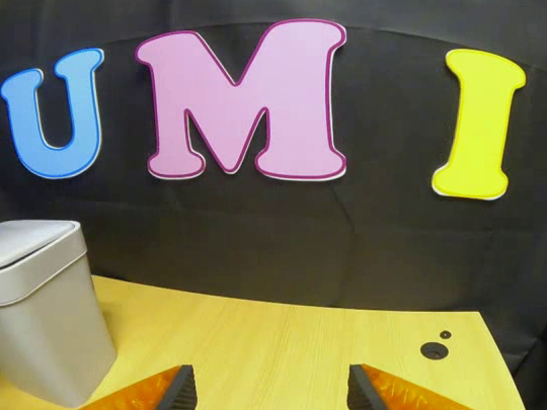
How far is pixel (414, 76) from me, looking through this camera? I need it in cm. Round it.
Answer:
46
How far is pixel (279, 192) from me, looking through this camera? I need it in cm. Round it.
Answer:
58
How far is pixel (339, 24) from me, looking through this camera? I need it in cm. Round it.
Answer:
45
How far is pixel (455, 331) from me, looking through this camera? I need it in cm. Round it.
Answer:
57
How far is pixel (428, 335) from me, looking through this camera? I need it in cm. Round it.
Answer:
57
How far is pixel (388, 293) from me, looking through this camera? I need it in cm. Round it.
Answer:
64
